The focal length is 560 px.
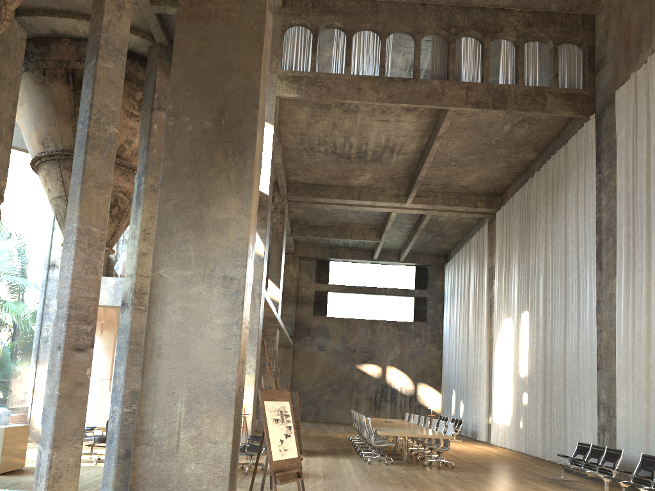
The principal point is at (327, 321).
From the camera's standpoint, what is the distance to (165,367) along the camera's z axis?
6.30 m

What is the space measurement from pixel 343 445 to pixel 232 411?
36.1 ft

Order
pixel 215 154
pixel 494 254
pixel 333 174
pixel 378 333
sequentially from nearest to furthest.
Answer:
1. pixel 215 154
2. pixel 333 174
3. pixel 494 254
4. pixel 378 333

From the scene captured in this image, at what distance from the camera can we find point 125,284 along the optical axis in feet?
25.2

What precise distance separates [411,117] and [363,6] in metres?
3.11

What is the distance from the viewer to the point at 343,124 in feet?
54.1

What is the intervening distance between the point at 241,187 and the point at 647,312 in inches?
337

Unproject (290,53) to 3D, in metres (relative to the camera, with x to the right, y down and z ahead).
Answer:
(-0.96, -6.91, 14.48)

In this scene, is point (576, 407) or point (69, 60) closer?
point (69, 60)

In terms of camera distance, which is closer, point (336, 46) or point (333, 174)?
point (336, 46)

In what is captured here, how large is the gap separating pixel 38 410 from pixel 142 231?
749 centimetres

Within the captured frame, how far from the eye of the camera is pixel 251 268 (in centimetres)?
688

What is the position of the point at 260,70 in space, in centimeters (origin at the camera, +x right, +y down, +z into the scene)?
(-80, -303, 676)

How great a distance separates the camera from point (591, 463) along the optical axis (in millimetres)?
10716

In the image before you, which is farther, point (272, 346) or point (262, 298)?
point (272, 346)

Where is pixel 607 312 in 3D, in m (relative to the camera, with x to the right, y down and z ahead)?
(6.40, -0.19, 12.82)

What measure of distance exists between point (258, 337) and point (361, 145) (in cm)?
795

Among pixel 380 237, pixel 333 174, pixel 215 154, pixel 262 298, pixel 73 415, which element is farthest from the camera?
pixel 380 237

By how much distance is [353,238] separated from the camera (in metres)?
26.6

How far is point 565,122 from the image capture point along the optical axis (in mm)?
15584

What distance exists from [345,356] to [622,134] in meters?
19.4

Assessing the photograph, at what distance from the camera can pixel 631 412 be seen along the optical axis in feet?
36.8

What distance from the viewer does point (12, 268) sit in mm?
45782
